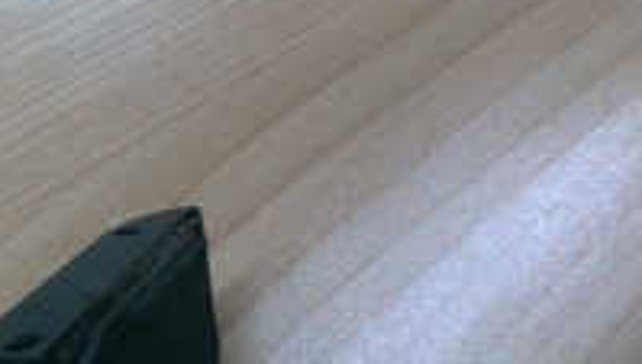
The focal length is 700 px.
[request] Looking at this photo, what's the depth of point (156,227) (mm)? No need to be exact. Just the number.
[reply] 91
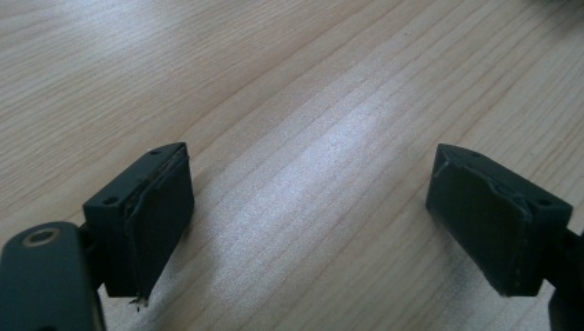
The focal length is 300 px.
[request] Looking at this photo, what's the depth of point (311,50) (mm)? No need to be exact. Just the number.
[reply] 134
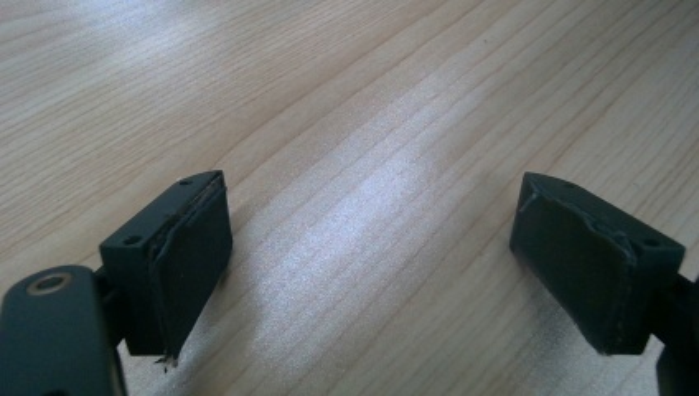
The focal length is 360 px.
[request] Looking at this photo, what's the depth of point (609,32) (mm)? No need to be exact. Just the number.
[reply] 143
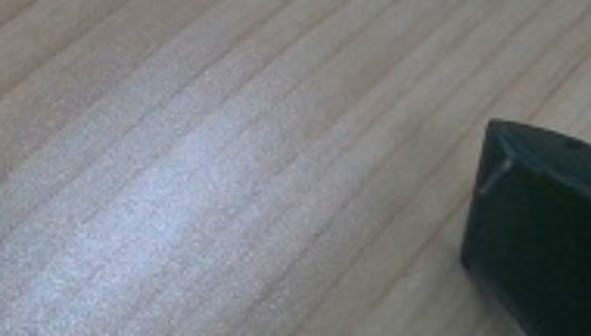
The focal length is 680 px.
[request] Looking at this photo, what's the depth of point (493,182) (mm)? No need to be exact. Just the number.
[reply] 88
